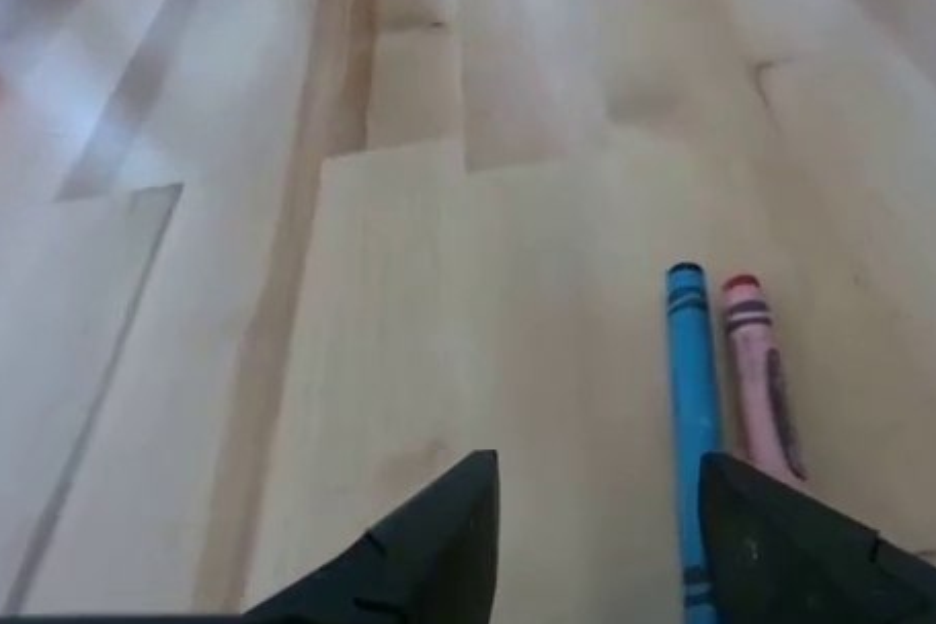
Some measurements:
Q1. How far left/right, up/down and in/out from the fingertips is the blue crayon @ (x=696, y=432)? Say it as you would aloud.
A1. Two centimetres right / zero centimetres up / one centimetre forward

Q2. How much does the wrist need to advance for the fingertips to be even with the pink crayon @ (x=748, y=319)? Say it as you would aloud.
A2. Three centimetres

Q3. Should the end effector go left or right so it's aligned with the pink crayon @ (x=748, y=319)?
A3. Right

